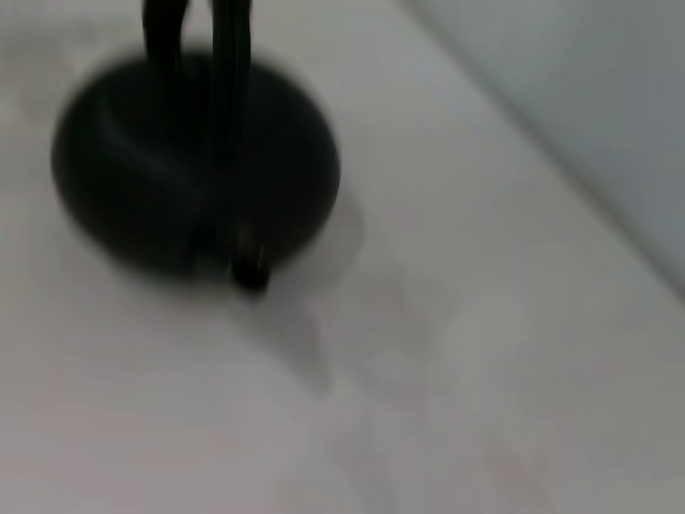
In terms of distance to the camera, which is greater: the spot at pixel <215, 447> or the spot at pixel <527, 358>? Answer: The spot at pixel <527, 358>
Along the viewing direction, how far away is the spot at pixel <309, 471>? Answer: About 10.2 inches
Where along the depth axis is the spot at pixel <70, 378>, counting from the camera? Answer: About 10.6 inches
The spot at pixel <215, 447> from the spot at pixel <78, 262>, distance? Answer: About 4.5 inches
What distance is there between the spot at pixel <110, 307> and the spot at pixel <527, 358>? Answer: About 7.6 inches
